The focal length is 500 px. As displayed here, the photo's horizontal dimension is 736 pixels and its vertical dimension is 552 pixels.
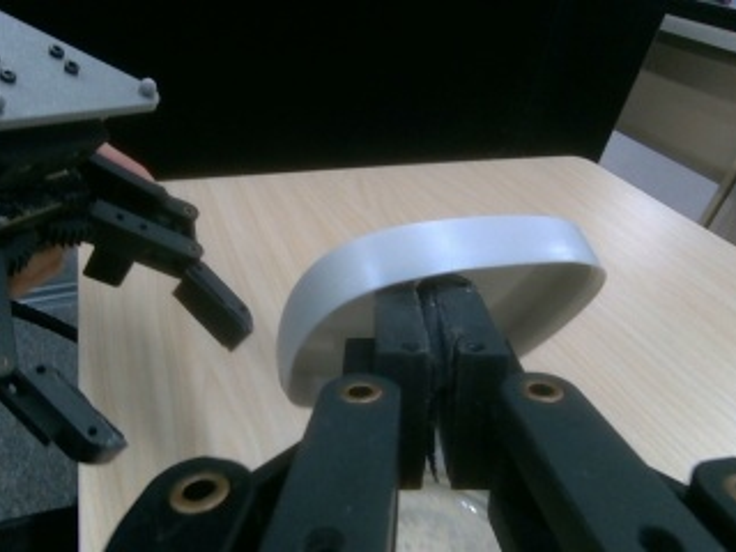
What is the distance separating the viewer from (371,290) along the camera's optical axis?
0.334ft

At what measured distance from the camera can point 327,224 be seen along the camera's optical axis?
0.425m

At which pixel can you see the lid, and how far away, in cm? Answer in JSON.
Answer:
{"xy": [440, 270], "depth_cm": 10.1}

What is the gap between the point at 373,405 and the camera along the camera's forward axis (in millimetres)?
67

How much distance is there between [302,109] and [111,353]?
0.562m

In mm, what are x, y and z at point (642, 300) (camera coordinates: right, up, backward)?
(217, -19, -390)

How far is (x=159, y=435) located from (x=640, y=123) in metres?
1.448

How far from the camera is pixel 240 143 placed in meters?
0.753

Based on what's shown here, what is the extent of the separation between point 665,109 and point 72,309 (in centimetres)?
153.2

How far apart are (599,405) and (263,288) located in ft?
0.747

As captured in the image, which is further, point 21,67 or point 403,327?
point 21,67

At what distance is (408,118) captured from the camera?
2.777 feet

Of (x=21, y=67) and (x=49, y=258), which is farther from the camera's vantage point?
(x=49, y=258)

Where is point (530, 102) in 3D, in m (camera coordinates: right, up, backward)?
(0.305, 0.327, -0.935)

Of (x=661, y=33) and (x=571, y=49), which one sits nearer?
(x=571, y=49)

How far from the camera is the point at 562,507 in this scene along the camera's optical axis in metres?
0.051

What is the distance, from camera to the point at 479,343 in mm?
79

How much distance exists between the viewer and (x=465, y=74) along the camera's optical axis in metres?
0.846
